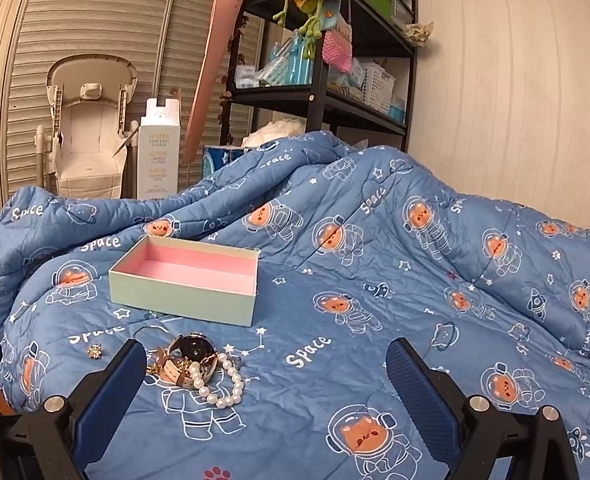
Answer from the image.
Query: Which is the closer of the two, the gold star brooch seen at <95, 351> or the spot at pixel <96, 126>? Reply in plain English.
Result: The gold star brooch seen at <95, 351>, by the look of it.
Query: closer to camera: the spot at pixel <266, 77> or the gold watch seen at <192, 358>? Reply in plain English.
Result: The gold watch seen at <192, 358> is nearer.
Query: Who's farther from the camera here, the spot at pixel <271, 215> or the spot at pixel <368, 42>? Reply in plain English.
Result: The spot at pixel <368, 42> is further away.
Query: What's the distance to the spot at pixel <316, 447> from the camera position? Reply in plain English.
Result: It's 21.4 centimeters away.
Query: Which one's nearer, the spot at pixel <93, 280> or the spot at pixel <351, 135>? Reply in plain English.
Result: The nearer one is the spot at pixel <93, 280>.
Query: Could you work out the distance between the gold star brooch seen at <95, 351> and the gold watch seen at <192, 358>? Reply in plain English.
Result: Roughly 11.3 centimeters.
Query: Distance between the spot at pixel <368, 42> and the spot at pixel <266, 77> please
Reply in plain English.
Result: Best guess: 69.2 centimeters.
